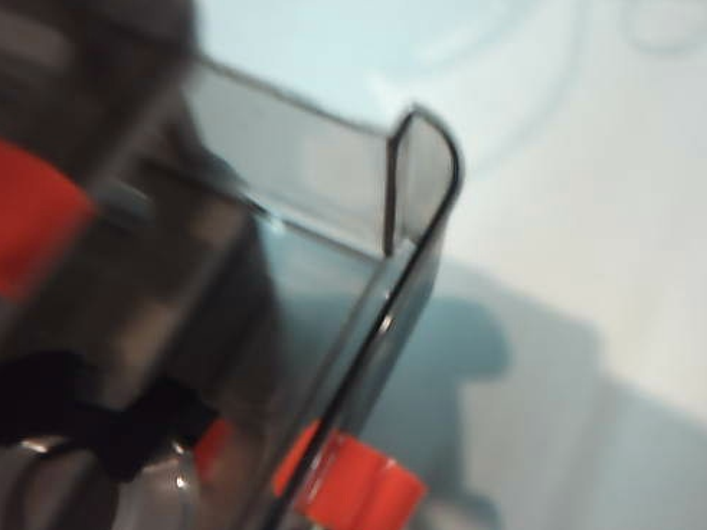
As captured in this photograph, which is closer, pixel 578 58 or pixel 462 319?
pixel 462 319

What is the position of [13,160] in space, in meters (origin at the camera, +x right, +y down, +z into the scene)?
(-0.041, -0.013, 0.082)

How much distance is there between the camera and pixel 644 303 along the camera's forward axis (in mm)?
212

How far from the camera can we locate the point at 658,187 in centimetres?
23.6

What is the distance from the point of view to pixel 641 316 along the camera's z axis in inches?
8.26

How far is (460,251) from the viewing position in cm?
22.4

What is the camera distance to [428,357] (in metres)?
0.204

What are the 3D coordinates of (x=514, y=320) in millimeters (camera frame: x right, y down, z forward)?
(52, 18, 210)

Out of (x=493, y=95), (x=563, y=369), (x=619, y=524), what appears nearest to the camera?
(x=619, y=524)

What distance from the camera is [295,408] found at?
19.5cm

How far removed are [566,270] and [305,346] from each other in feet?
0.299

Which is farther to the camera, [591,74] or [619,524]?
[591,74]

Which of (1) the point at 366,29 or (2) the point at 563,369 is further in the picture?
(1) the point at 366,29

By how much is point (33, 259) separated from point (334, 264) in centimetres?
14.2

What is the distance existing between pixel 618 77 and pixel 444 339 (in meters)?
0.138

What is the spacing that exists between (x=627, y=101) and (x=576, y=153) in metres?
0.035

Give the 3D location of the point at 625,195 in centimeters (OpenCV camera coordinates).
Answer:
(9.8, -2.5, 23.5)

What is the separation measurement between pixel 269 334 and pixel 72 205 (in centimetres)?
12.5

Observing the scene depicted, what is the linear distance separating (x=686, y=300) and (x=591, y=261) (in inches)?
1.28

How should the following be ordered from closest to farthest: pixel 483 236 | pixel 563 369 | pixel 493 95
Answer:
1. pixel 563 369
2. pixel 483 236
3. pixel 493 95

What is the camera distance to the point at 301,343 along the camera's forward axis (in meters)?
0.206

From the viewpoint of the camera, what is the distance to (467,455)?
0.188m

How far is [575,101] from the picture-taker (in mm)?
258
